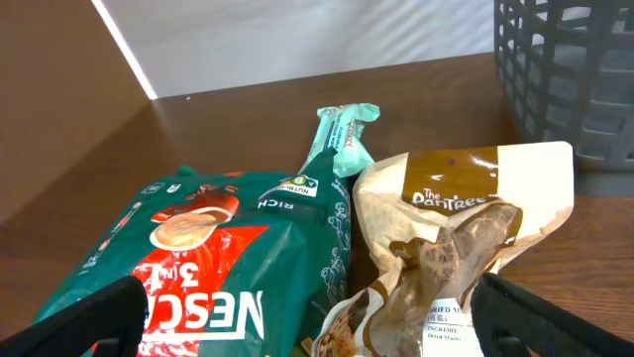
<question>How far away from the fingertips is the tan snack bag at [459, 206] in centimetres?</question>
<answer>17.2 cm</answer>
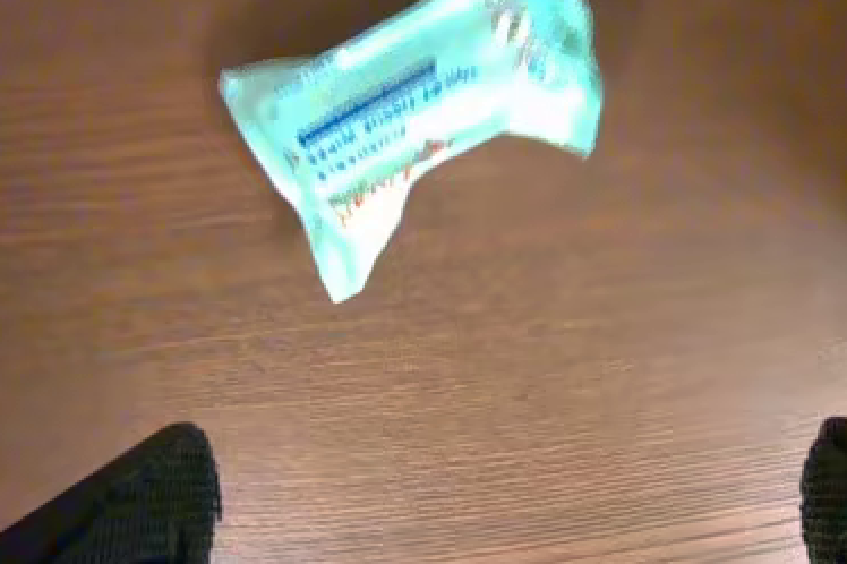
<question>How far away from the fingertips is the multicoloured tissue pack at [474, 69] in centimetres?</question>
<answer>15.9 cm</answer>
